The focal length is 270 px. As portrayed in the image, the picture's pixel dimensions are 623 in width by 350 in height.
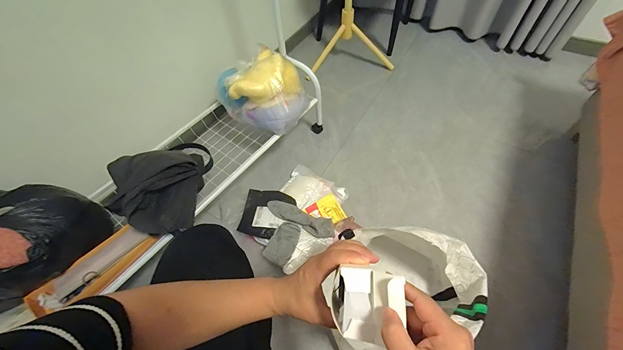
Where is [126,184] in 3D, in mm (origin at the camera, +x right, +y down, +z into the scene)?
(-432, 23, 627)

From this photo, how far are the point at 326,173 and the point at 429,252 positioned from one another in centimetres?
43.0

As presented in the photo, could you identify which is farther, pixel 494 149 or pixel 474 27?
pixel 474 27

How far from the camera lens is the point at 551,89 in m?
1.384

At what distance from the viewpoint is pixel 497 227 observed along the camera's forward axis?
2.829 feet

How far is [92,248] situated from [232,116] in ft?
1.745

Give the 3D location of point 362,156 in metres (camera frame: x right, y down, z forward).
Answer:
(0.201, -0.073, 1.053)

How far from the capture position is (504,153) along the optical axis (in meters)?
1.033

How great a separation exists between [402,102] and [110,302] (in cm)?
125.8

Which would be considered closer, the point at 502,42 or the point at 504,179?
the point at 504,179

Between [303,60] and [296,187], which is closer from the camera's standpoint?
[296,187]

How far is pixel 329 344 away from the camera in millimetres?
691

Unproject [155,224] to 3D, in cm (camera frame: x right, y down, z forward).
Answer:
(-36.8, 11.7, 63.1)

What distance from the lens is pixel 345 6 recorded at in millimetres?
1201

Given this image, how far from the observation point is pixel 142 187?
0.635 m

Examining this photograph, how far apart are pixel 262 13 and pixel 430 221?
1131 millimetres

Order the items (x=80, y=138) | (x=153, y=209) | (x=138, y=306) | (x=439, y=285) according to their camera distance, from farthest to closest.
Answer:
(x=80, y=138) → (x=439, y=285) → (x=153, y=209) → (x=138, y=306)

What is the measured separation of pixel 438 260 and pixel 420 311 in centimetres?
60.2

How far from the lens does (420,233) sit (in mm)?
596

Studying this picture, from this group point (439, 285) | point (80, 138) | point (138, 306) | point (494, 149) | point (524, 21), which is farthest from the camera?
point (524, 21)

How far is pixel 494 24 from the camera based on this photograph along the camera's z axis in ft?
4.772

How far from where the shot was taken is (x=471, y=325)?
539 mm

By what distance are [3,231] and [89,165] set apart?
1.772 ft
